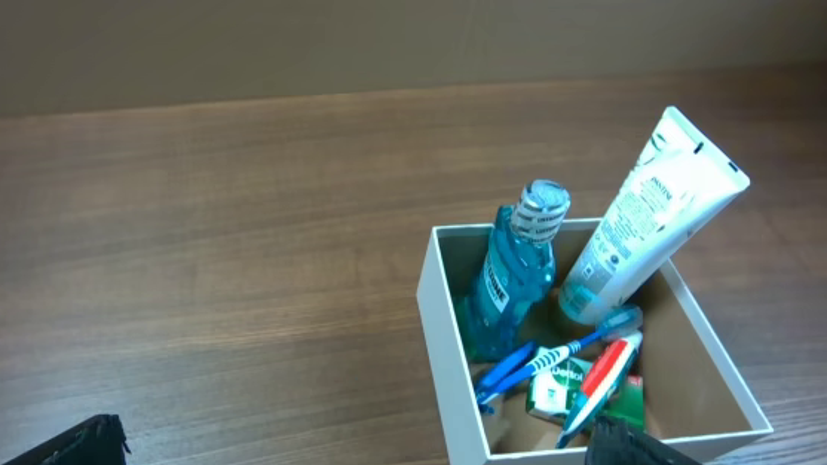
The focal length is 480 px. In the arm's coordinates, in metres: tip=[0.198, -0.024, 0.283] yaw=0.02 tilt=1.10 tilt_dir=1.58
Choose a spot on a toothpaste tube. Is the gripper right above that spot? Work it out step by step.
Toothpaste tube: at (686, 179)
Where the gripper would land: below the picture
Gap right in the picture ≈ 0.213 m
Gap up in the picture ≈ 0.202 m
Picture right, in the arm's axes = (cos(yaw), sin(yaw)) = (cos(0.02), sin(0.02)) = (1.000, 0.020)
Picture up, in the arm's axes = (-sin(yaw), cos(yaw)) = (-0.020, 1.000)
Move = gap right × picture right + gap up × picture up = 0.213 × (1.000, 0.020) + 0.202 × (-0.020, 1.000) = (0.209, 0.206) m
Goal = tip + move = (0.198, -0.024) + (0.209, 0.206) = (0.407, 0.182) m
Length of the move = √(0.209² + 0.206²) = 0.293 m
Lined up (within 0.02 m)? 0.293 ≥ 0.02, so no
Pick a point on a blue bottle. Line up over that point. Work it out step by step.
Blue bottle: at (514, 280)
Where the gripper would land: below the picture
Gap right in the picture ≈ 0.117 m
Gap up in the picture ≈ 0.174 m
Picture right, in the arm's axes = (cos(yaw), sin(yaw)) = (cos(0.02), sin(0.02)) = (1.000, 0.020)
Picture up, in the arm's axes = (-sin(yaw), cos(yaw)) = (-0.020, 1.000)
Move = gap right × picture right + gap up × picture up = 0.117 × (1.000, 0.020) + 0.174 × (-0.020, 1.000) = (0.114, 0.176) m
Goal = tip + move = (0.198, -0.024) + (0.114, 0.176) = (0.312, 0.152) m
Length of the move = √(0.114² + 0.176²) = 0.210 m
Lined up before the move (within 0.02 m)? 0.210 ≥ 0.02, so no
